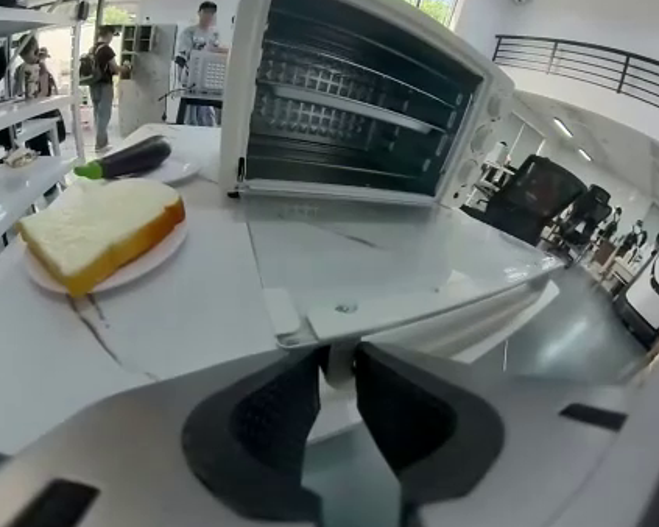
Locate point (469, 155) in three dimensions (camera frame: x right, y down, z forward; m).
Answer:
(0.233, -0.173, 0.323)

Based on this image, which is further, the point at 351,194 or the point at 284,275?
the point at 351,194

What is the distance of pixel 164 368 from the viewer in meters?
0.118

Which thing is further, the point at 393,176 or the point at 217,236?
the point at 393,176

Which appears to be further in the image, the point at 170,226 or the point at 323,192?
the point at 323,192

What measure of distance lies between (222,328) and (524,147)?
7965 mm

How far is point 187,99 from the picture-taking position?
106.9 cm

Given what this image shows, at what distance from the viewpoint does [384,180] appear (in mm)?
357

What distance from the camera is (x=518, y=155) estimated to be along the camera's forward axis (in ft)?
16.467

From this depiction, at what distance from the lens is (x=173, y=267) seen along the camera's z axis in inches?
6.81

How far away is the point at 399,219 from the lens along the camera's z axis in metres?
0.283

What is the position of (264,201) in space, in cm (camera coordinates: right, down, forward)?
(-8.0, -7.4, 27.2)

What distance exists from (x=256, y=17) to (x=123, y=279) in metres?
0.239

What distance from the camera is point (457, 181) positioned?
357mm

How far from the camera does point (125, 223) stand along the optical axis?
0.154 meters

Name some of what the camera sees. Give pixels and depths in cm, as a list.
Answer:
- toaster oven door (368, 254): 20.6 cm

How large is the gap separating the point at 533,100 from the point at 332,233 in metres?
6.249

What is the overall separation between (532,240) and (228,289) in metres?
1.765
